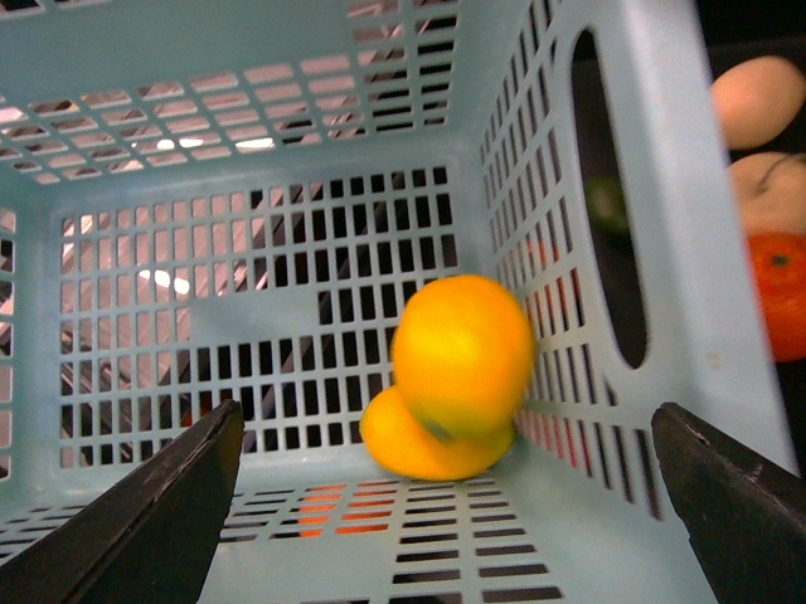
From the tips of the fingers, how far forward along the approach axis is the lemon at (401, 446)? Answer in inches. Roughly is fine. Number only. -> 5
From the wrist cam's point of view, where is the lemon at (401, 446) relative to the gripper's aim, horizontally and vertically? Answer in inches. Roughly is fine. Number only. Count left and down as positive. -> (+0, +5)
